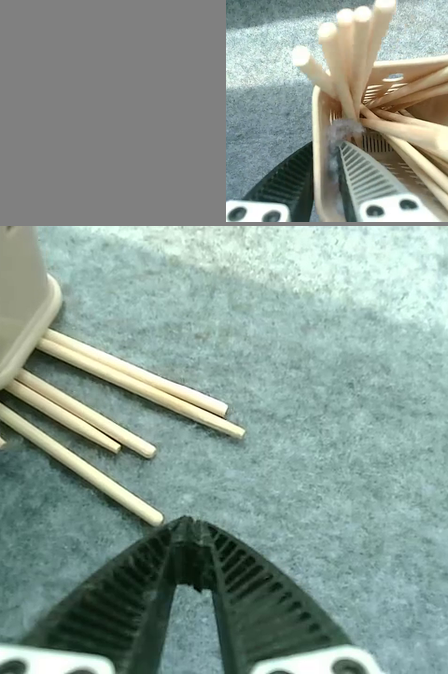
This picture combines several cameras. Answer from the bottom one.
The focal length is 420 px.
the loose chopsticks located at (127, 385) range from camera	179 mm
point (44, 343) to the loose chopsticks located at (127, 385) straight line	39 mm
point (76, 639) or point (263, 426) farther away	point (263, 426)
